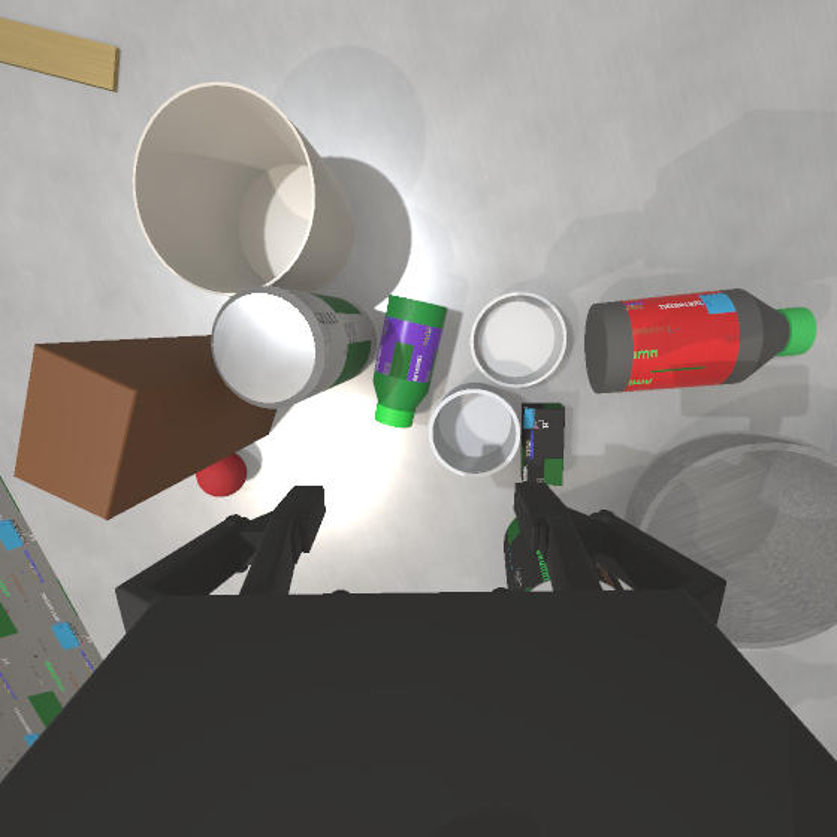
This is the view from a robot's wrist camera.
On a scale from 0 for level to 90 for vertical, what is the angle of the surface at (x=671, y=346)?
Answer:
1 deg
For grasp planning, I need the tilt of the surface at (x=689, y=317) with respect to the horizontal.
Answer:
33 deg
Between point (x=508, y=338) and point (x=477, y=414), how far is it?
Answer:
6.3cm
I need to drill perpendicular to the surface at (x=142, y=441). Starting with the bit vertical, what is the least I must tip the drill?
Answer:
90 deg
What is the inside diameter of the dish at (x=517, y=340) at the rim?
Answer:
6.3cm
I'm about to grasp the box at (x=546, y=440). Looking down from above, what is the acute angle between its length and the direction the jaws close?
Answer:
88 deg
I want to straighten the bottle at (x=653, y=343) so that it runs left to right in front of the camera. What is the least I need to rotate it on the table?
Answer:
6 deg
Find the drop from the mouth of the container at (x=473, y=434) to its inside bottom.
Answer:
3.7cm
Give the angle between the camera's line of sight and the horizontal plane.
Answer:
75 deg
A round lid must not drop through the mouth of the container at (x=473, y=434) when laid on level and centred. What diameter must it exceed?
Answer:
5.9cm
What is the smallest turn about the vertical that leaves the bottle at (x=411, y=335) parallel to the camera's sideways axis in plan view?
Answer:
77 deg
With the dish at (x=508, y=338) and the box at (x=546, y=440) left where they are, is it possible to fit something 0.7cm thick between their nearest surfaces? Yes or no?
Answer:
yes
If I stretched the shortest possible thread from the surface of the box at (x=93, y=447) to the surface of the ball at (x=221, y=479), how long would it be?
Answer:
2.2cm
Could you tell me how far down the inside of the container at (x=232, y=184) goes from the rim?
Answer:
9.4cm
